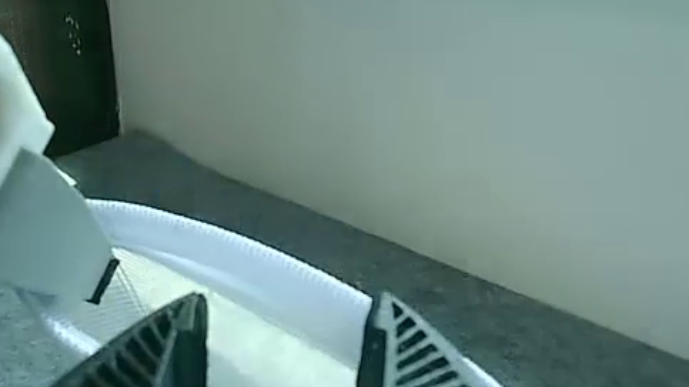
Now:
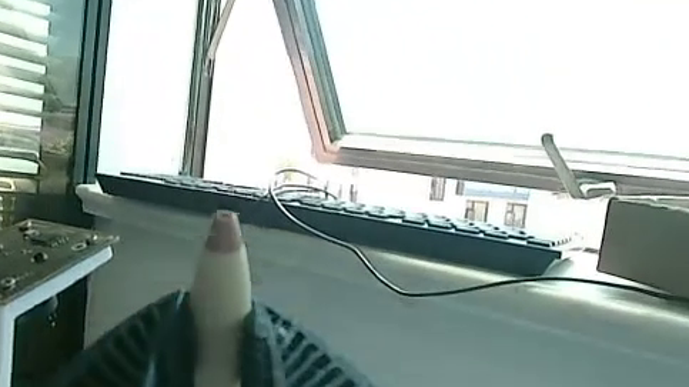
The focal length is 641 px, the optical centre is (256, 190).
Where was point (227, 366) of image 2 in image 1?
moved
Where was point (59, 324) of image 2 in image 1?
[89, 51]
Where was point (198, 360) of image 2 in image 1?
moved
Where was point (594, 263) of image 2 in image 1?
out of view
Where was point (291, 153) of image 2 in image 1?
out of view
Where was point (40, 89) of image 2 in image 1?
out of view
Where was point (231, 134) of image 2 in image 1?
out of view
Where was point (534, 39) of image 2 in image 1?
out of view
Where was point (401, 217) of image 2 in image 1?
out of view
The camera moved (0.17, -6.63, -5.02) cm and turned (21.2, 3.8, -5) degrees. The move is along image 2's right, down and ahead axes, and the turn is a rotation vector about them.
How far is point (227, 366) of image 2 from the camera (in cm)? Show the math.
In image 1: it moved, so can't triangulate
Depth ≈ 12.5 cm
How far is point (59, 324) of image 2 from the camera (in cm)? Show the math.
In image 1: (89, 51)
Lens distortion: small
Without the rotation = (89, 51) rotated by (-21.2, -3.8, 5) degrees = (48, 274)
Shift in y = 274 - 324 = -50 px
Pixels from centre = 274 - 190 = 84 px
Depth = (focal length · move down - pixels from centre · move ahead) / shift = (641 · (-6.63) - 84 · (-5.02)) / (-50) = (-4249.83 - (-421.68)) / (-50) = -3828.15 / (-50) = 76.6 cm
